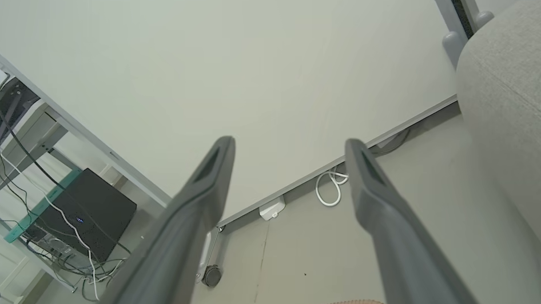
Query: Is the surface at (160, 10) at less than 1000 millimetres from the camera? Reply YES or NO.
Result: YES.
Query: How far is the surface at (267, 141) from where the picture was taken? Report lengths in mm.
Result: About 838 millimetres.
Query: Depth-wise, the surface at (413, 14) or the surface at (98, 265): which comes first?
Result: The surface at (413, 14).
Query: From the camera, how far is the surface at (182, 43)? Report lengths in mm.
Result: About 692 millimetres.
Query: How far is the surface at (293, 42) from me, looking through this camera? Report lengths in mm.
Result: About 660 millimetres.
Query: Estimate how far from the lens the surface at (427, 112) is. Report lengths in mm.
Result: About 731 millimetres.
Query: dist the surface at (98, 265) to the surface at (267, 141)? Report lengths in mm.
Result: About 1525 millimetres.
